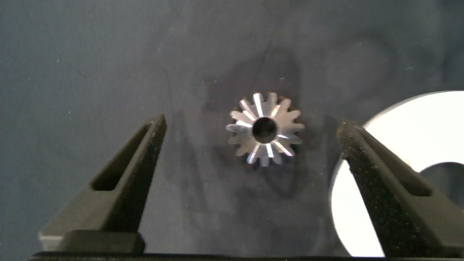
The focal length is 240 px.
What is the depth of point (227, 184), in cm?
16.6
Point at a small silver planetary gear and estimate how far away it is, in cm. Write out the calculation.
Position in the image: (264, 127)
Endpoints: (258, 93), (271, 158)
Apparent size = √((271 − 258)² + (158 − 93)²) = 66 px
Physical size ≈ 4.1 cm
Distance = focal length × physical size / apparent size = 240 × 4.1 / 66 = 14.9 cm
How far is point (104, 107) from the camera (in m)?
0.161
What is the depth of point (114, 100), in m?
0.159
